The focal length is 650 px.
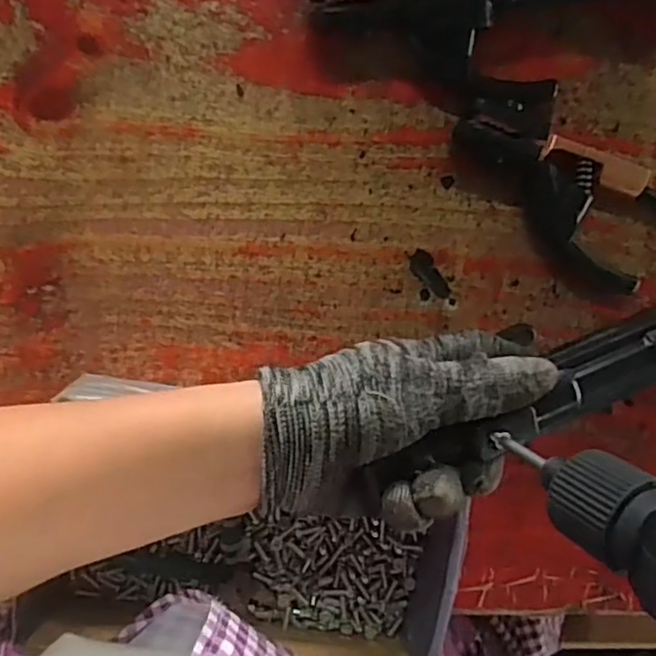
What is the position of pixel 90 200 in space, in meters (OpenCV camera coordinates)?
(-0.121, -0.065, 0.333)

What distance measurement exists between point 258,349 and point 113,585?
145 mm

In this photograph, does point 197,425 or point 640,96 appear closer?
point 197,425

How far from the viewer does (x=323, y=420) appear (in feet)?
0.795

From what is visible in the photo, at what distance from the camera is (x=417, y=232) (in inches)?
13.86

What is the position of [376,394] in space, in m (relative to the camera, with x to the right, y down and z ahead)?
(0.018, 0.025, 0.246)

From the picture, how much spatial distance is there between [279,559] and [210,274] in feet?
0.504

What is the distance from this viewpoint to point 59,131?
32.9 centimetres

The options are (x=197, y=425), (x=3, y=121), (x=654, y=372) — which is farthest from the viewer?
(x=3, y=121)

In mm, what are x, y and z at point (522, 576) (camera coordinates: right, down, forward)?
(111, 142, 373)

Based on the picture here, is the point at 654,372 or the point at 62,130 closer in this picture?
the point at 654,372

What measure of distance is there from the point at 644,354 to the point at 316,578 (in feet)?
0.656

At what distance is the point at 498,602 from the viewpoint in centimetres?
37.7

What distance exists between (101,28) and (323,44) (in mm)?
111

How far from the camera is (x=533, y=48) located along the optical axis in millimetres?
347

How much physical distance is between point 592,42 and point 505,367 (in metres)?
0.204

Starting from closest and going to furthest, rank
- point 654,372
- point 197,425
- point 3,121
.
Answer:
point 197,425
point 654,372
point 3,121

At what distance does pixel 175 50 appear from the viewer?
13.03 inches

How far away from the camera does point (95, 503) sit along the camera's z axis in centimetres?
24.5

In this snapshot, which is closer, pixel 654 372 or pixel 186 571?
pixel 654 372

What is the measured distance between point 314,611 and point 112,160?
0.851 feet

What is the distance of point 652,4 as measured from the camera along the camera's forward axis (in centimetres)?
34.3

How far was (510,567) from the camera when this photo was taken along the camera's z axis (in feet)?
1.226
